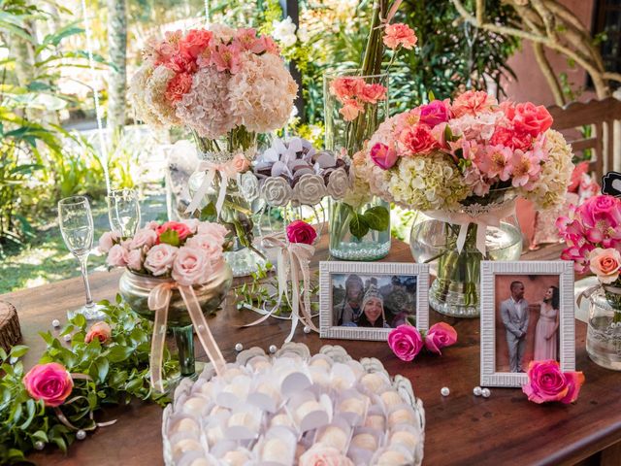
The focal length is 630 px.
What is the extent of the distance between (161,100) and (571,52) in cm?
283

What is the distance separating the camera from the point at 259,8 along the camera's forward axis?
350cm

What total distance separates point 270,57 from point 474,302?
717mm

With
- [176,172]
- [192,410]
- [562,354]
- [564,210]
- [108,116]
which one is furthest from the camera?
[108,116]

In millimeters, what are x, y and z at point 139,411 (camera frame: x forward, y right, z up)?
(1122, -305, -317)

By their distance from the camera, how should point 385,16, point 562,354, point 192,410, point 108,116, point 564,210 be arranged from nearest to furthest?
point 192,410 < point 562,354 < point 385,16 < point 564,210 < point 108,116

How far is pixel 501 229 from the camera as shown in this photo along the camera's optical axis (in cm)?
138

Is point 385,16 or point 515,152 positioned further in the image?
point 385,16

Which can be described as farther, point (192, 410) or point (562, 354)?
point (562, 354)

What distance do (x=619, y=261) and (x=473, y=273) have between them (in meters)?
0.32

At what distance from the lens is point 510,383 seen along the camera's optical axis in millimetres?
1144

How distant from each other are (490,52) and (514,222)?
307cm

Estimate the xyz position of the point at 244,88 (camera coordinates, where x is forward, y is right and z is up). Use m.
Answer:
(1.35, -0.14, 0.31)

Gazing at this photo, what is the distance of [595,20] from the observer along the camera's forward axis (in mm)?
4188

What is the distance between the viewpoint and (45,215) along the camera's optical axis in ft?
13.1

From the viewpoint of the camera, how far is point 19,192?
3.76 meters

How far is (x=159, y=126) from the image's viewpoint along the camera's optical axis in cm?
153

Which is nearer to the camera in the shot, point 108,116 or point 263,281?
point 263,281

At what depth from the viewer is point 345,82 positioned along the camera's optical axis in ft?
4.82

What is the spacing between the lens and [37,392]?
3.37ft

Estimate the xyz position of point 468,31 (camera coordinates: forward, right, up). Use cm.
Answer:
(412, 103, 131)

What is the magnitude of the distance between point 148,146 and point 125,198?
281 cm

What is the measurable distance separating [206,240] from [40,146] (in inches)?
144
